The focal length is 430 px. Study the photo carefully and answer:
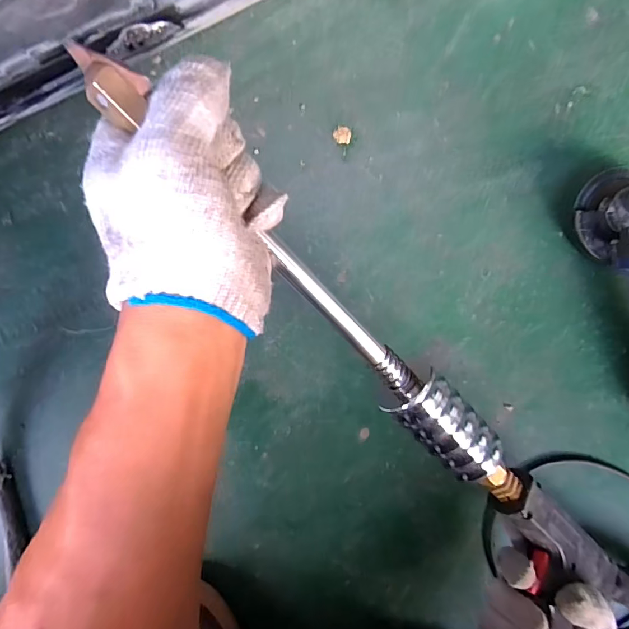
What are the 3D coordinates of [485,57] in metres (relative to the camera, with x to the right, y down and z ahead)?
(0.202, -0.300, 0.508)

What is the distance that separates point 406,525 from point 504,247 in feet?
1.087

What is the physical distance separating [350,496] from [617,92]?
561mm

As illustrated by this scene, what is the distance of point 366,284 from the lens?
1.610 feet

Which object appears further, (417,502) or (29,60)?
(417,502)

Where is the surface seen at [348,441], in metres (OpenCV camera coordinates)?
(0.038, 0.142, 0.480)

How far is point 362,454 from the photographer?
478mm

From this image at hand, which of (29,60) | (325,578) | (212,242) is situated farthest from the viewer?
(325,578)

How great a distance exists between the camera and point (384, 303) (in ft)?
1.600

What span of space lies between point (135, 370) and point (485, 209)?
0.444m

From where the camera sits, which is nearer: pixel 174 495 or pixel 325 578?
pixel 174 495

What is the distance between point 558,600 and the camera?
0.332m

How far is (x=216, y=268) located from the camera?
18.1 cm

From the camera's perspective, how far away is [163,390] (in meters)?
0.180

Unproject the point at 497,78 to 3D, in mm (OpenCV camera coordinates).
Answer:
(215, -276, 506)

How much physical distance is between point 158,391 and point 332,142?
40.9 centimetres

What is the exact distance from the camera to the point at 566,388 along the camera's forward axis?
18.92 inches

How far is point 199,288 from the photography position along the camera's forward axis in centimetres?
17.8

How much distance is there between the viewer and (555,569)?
349 mm

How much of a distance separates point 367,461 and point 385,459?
19 mm

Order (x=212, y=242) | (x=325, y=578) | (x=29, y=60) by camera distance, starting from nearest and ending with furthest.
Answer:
(x=212, y=242) < (x=29, y=60) < (x=325, y=578)

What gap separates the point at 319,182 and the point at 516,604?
0.449 meters

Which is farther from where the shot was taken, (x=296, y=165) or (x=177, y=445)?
(x=296, y=165)
